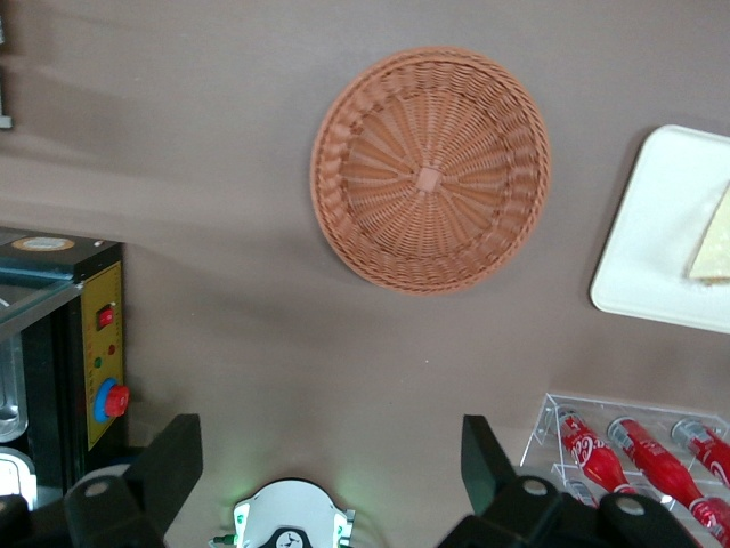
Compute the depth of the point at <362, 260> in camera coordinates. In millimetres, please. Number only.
570

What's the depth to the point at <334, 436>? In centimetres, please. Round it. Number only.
70

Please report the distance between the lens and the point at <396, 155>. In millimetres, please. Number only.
565

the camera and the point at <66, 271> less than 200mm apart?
No.

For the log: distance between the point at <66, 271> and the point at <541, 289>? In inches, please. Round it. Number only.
24

